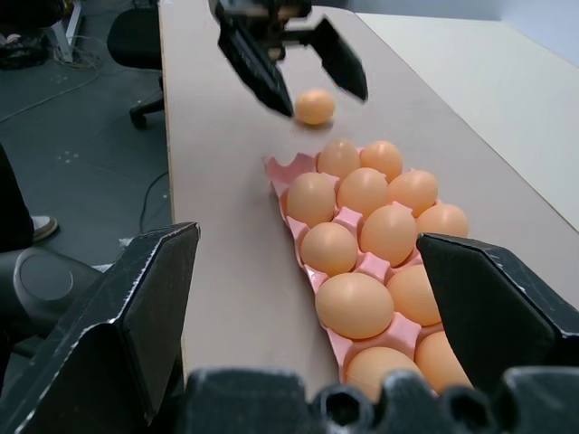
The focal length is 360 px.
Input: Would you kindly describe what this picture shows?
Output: A black gripper with open jaws is above a pink carton of light brown eggs on a pale table, while another dark gripper hovers near a single egg farther away, with a chair and grey floor in the background.
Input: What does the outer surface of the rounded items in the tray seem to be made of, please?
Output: It seems to be made of eggshell.
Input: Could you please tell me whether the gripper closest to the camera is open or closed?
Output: The gripper closest to the camera is open, with its two jaws spread wide apart.
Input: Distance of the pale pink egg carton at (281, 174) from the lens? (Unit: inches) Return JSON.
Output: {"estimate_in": 12.7}
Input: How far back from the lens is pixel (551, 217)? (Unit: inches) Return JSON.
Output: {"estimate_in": 14.2}
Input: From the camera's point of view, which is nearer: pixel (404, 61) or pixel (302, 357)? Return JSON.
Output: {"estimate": "pixel (302, 357)"}
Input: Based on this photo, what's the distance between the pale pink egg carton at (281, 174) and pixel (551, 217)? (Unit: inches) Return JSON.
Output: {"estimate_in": 11.1}
